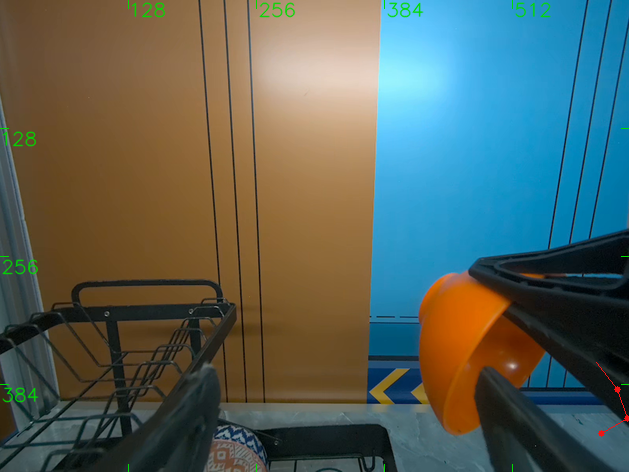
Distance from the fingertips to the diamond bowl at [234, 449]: 30.1 centimeters.
